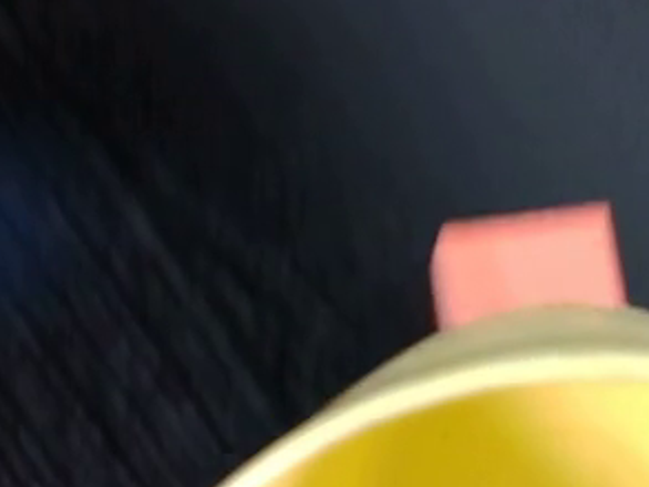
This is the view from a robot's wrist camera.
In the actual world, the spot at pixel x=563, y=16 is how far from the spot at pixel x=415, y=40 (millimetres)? 37 mm
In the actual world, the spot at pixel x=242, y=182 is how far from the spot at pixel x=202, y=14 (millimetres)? 42 mm
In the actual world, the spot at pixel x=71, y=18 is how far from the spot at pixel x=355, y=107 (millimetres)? 70 mm
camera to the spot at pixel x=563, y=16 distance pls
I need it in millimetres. 330 mm
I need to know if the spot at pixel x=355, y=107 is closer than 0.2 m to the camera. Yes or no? no
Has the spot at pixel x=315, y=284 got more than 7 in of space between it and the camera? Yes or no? yes
